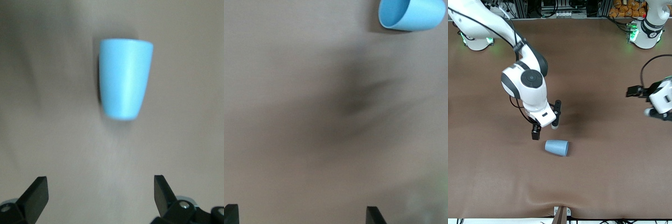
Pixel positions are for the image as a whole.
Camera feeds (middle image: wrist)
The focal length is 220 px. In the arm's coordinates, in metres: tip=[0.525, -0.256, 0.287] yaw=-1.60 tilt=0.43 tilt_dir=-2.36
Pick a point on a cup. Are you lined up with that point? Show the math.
Cup: pixel (411, 14)
Going straight down, the gripper lands at: (263, 116)
Gap right in the picture ≈ 0.272 m
Gap up in the picture ≈ 0.178 m
Picture right, in the arm's axes = (cos(yaw), sin(yaw)) = (cos(-1.60), sin(-1.60)) = (-0.029, -1.000)
Picture up, in the arm's axes = (-sin(yaw), cos(yaw)) = (1.000, -0.029)
Move = gap right × picture right + gap up × picture up = 0.272 × (-0.029, -1.000) + 0.178 × (1.000, -0.029) = (0.170, -0.277) m
New position = tip + move = (0.525, -0.256) + (0.170, -0.277) = (0.695, -0.533) m
Length of the move = √(0.170² + (-0.277)²) = 0.325 m
Lined up (within 0.02 m)? 0.325 ≥ 0.02, so no
